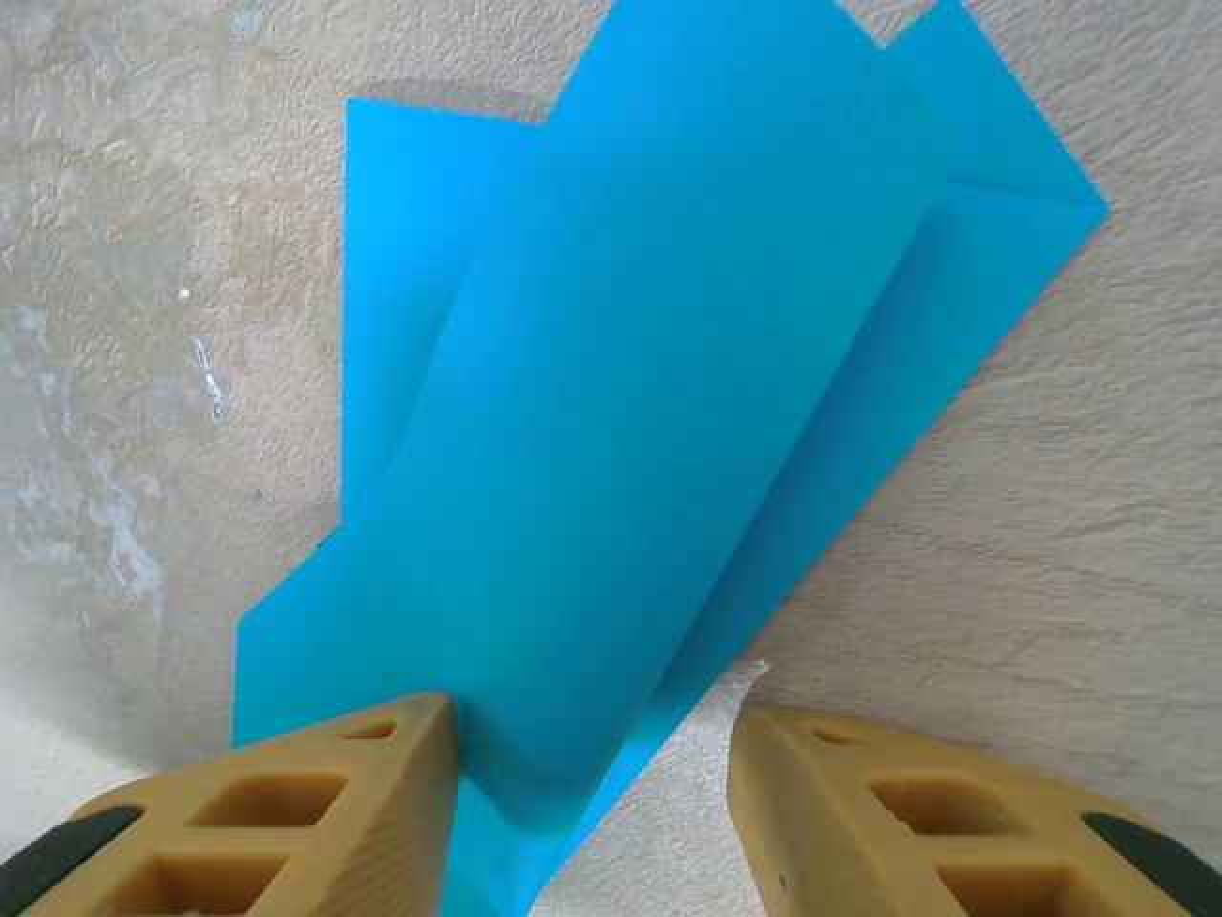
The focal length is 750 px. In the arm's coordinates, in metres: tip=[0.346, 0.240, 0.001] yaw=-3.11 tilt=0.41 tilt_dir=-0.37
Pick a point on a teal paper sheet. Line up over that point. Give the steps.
Teal paper sheet: at (541, 558)
Spot straight below the gripper: (611, 725)
Error right in the picture ≈ -0.006 m
Error up in the picture ≈ 0.025 m
Picture right, in the arm's axes = (cos(yaw), sin(yaw)) = (cos(-3.11), sin(-3.11)) = (-1.000, -0.032)
Picture up, in the arm's axes = (-sin(yaw), cos(yaw)) = (0.032, -1.000)
Move = error right · picture right + error up · picture up = -0.006 · (-1.000, -0.032) + 0.025 · (0.032, -1.000) = (0.007, -0.025) m
Target = tip + move = (0.346, 0.240) + (0.007, -0.025) = (0.353, 0.215) m
Distance to move = √(0.007² + (-0.025)²) = 0.026 m
Lined up before moving (within 0.02 m)? 0.026 ≥ 0.02, so no
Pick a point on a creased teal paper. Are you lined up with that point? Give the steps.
Creased teal paper: at (426, 170)
Spot straight below the gripper: (611, 725)
Error right in the picture ≈ -0.022 m
Error up in the picture ≈ 0.066 m
Picture right, in the arm's axes = (cos(yaw), sin(yaw)) = (cos(-3.11), sin(-3.11)) = (-1.000, -0.032)
Picture up, in the arm's axes = (-sin(yaw), cos(yaw)) = (0.032, -1.000)
Move = error right · picture right + error up · picture up = -0.022 · (-1.000, -0.032) + 0.066 · (0.032, -1.000) = (0.024, -0.065) m
Target = tip + move = (0.346, 0.240) + (0.024, -0.065) = (0.370, 0.175) m
Distance to move = √(0.024² + (-0.065)²) = 0.069 m
Lined up (within 0.02 m)? 0.069 ≥ 0.02, so no
